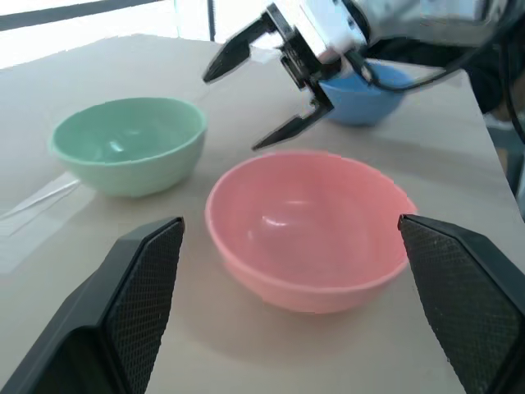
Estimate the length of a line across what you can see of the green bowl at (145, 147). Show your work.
Actual size ≈ 12.8 cm
Endpoints: (52, 147), (203, 147)
Apparent size = 203 - 52 = 151 px
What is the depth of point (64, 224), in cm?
28.3
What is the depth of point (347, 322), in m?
0.211
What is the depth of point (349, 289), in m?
0.172
